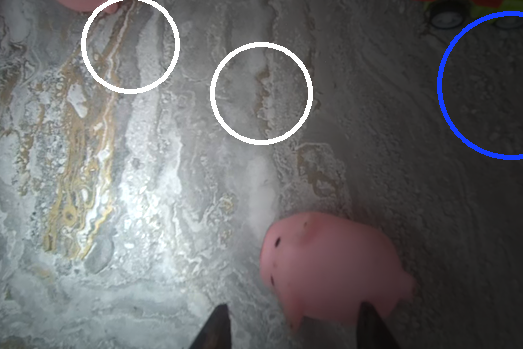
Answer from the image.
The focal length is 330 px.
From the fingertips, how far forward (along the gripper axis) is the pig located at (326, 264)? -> 0.008 m
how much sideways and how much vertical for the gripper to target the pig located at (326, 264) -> right: 0.010 m and up: 0.013 m
